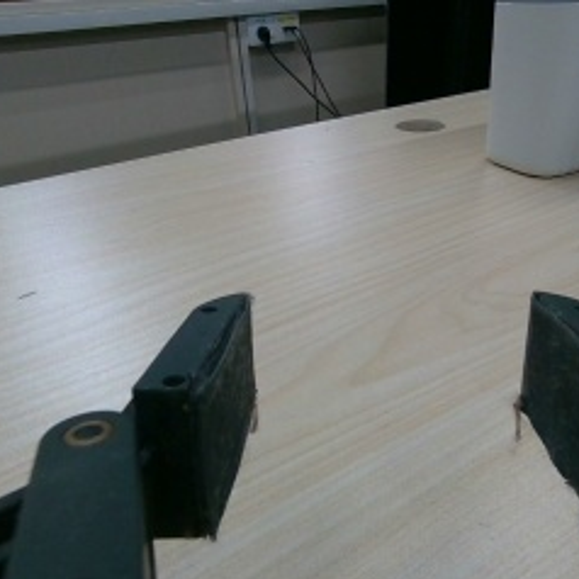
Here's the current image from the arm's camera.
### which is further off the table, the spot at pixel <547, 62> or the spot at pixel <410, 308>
The spot at pixel <547, 62> is higher.

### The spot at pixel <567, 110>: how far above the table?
It's 4.8 cm up.

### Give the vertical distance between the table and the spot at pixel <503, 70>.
It's 6.9 cm up.

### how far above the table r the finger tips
The tips are 6.5 cm up.

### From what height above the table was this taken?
The camera is at 13.0 cm.

